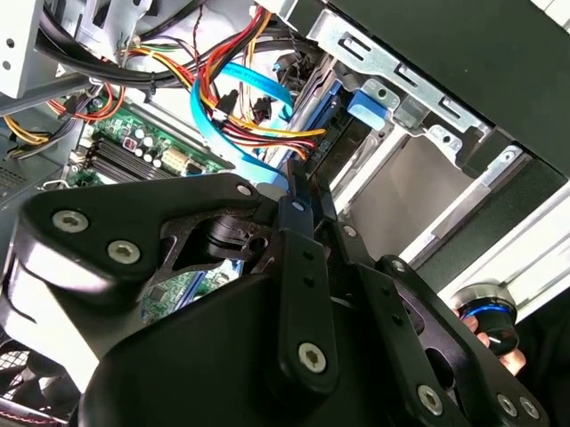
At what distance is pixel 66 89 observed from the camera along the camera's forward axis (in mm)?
254

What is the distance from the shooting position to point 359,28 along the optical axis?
0.422ft

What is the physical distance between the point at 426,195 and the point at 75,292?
209mm

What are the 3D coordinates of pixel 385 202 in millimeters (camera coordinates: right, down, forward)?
(83, -8, 288)

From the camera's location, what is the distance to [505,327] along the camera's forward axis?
0.36 m

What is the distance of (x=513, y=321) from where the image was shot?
378mm

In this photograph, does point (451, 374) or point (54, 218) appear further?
point (451, 374)

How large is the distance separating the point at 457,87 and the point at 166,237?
0.386 ft

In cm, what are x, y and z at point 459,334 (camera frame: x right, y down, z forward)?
(4.8, 3.4, 9.6)

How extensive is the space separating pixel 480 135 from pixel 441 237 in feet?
0.17

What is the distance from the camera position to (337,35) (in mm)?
131

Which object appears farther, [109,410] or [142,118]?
[142,118]

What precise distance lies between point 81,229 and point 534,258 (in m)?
0.43

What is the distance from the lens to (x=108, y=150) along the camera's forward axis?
32.4 cm

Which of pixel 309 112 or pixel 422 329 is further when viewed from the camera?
pixel 309 112

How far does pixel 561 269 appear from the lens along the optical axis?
1.233 ft

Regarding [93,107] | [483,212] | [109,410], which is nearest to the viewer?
[109,410]

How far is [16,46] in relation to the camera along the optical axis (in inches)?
5.82

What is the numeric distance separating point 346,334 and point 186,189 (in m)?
0.06

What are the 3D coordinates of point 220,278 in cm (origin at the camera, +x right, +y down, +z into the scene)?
(-7.1, 7.6, 39.9)

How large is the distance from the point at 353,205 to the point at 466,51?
227 mm

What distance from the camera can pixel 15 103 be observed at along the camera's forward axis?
8.36 inches

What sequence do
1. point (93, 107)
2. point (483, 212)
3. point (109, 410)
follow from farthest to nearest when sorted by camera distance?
point (93, 107), point (483, 212), point (109, 410)
